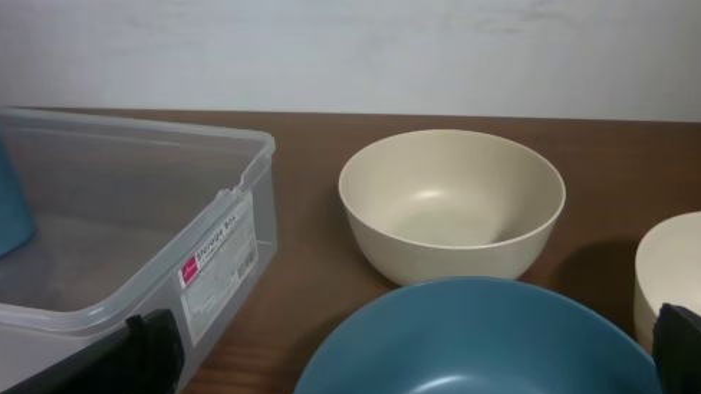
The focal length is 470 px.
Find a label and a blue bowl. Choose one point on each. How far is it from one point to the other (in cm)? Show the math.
Label: at (213, 272), depth ≈ 26.8 cm
Blue bowl: at (477, 351), depth ≈ 26.4 cm
Gap in the image plane ≈ 15.8 cm
Depth gap = 26.8 - 26.4 = 0.4 cm
Straight-line distance = √(gap in the image plane² + depth gap²) = √(15.8² + 0.4²) = 15.8 cm
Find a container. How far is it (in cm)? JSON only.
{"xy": [148, 191], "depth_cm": 37.9}
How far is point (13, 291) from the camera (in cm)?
34.1
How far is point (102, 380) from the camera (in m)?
0.072
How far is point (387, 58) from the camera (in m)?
0.603
